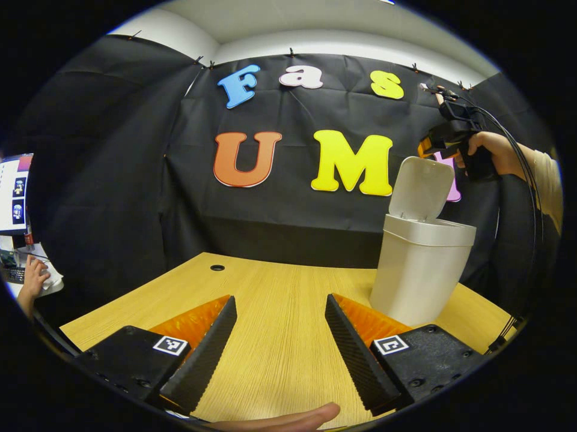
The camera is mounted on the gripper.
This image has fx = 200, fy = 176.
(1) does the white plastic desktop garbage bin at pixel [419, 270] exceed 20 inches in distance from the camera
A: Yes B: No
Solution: B
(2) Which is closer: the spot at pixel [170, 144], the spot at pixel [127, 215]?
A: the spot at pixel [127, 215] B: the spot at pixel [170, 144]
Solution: A
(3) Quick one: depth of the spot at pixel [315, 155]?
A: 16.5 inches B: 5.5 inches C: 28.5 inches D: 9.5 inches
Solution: C
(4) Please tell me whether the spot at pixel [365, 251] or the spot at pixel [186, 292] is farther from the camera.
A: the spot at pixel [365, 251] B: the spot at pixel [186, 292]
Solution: A
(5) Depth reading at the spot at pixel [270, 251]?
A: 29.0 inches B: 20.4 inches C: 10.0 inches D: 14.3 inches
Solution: A
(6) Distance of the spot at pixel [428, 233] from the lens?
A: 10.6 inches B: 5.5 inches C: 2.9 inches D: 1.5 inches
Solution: A
